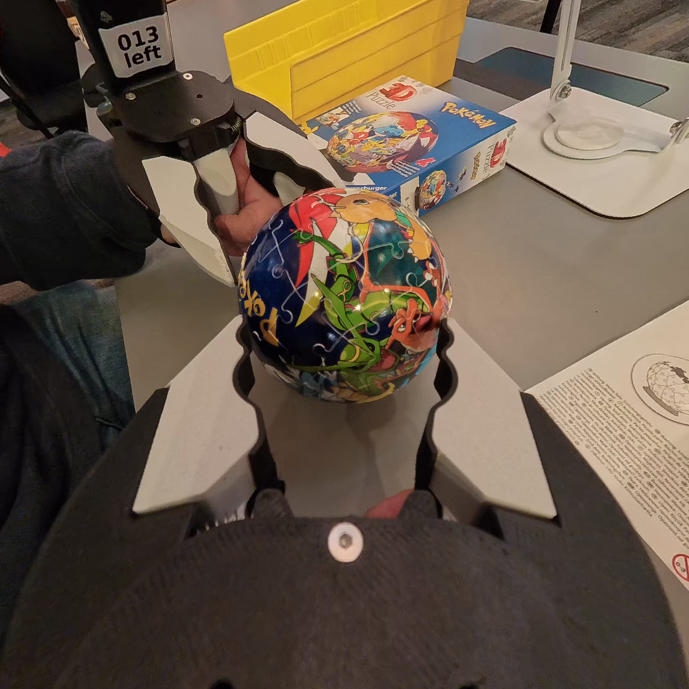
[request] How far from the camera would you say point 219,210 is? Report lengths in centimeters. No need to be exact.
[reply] Approximately 22 centimeters.
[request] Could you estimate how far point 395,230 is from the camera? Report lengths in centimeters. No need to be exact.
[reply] Approximately 12 centimeters.
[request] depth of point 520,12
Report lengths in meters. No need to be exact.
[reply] Estimated at 2.20 meters.
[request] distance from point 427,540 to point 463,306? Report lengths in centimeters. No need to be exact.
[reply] It comes to 23 centimeters.
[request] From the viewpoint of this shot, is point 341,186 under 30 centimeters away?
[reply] Yes
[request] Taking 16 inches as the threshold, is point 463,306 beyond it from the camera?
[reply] No
